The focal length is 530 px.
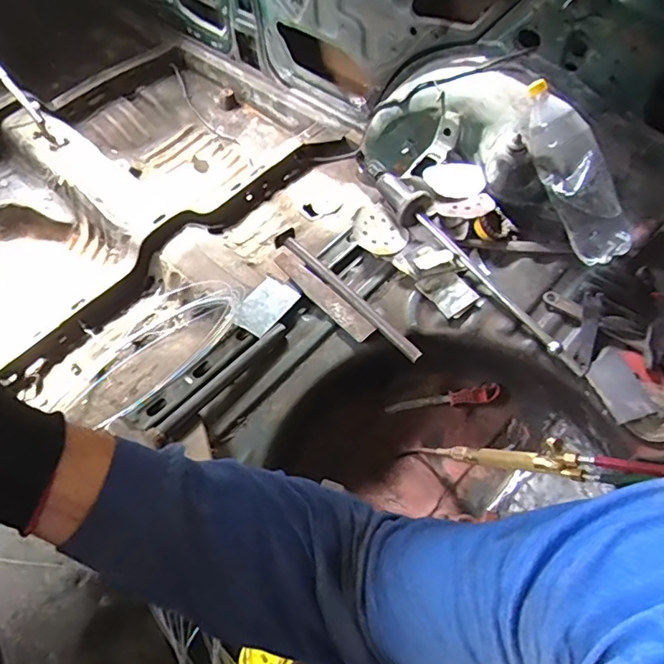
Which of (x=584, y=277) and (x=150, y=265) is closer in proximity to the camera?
(x=584, y=277)

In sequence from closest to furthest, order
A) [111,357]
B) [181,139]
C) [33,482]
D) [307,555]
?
[33,482] → [307,555] → [111,357] → [181,139]

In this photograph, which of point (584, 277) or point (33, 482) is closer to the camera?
point (33, 482)

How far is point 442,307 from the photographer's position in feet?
3.188

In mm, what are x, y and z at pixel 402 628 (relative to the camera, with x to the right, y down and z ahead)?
(41, 170, 305)

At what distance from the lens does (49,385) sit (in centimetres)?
125.2

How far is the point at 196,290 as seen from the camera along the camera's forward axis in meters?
1.283

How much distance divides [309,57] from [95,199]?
0.733 meters

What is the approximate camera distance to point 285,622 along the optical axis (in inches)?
13.40

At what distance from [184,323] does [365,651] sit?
106.6 centimetres

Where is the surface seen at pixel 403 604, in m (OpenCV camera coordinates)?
(0.041, 0.157, 0.306)

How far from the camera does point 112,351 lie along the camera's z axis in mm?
1293

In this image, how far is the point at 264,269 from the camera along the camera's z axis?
1337 millimetres

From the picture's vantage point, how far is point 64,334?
51.37 inches

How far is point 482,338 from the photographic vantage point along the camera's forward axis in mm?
941

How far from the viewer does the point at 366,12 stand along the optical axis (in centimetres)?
123.3

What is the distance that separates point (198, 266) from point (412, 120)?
0.603m

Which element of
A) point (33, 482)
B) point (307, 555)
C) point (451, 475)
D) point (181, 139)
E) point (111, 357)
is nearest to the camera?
point (33, 482)

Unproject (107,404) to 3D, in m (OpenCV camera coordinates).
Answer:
(-0.508, 0.165, 1.206)

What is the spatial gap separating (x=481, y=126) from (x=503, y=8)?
0.689 feet

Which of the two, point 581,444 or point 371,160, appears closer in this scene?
point 581,444

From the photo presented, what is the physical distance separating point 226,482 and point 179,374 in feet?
2.025

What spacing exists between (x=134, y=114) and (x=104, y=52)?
0.357 meters
